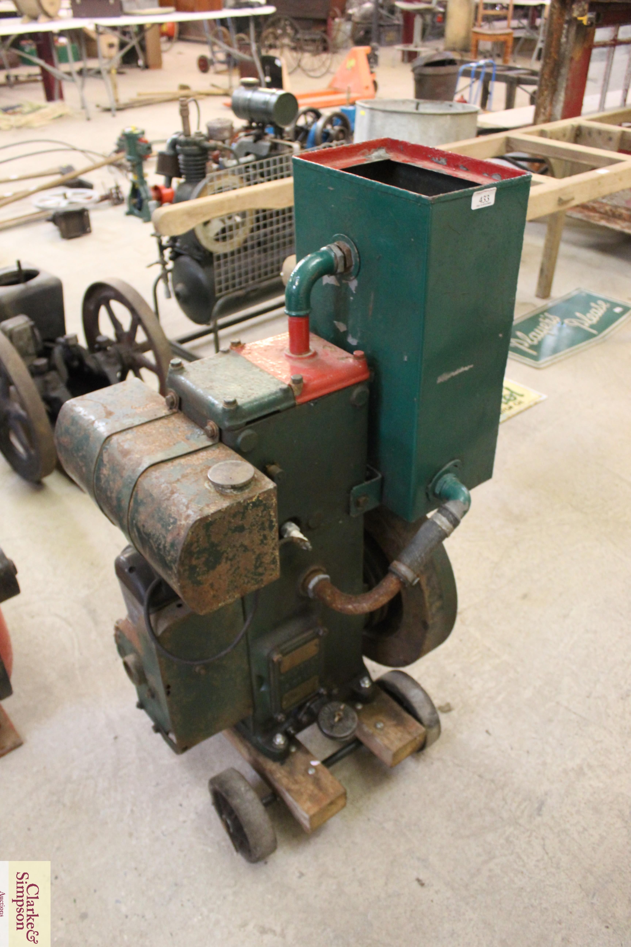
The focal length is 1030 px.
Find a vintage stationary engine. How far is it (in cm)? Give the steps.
Pixel: (317, 480)
Edges: (215, 804), (430, 150)
Size in pixels = √((430 - 215)² + (804 - 150)²) = 688 px
True size ≈ 129.3 cm
Distance = focal length · true size / size in pixels = 1030 · 129.3 / 688 = 193.6 cm
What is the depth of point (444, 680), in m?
2.56
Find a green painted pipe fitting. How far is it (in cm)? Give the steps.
Pixel: (308, 279)
Edges: (287, 314), (331, 246)
Size in pixels = √((331 - 287)² + (314 - 246)²) = 81 px
True size ≈ 14.7 cm
Distance = focal length · true size / size in pixels = 1030 · 14.7 / 81 = 186.9 cm
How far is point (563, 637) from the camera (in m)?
2.65
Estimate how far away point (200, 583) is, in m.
1.73
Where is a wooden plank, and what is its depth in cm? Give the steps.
Pixel: (221, 206)
Edges: (153, 224), (291, 188)
Size in pixels = √((291 - 153)² + (224 - 188)²) = 143 px
True size ≈ 40.5 cm
Distance = focal length · true size / size in pixels = 1030 · 40.5 / 143 = 291.7 cm
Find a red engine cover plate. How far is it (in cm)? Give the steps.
Pixel: (310, 366)
Edges: (236, 350), (368, 377)
Size in pixels = √((368 - 236)² + (377 - 350)²) = 135 px
True size ≈ 24.8 cm
Distance = focal length · true size / size in pixels = 1030 · 24.8 / 135 = 189.2 cm
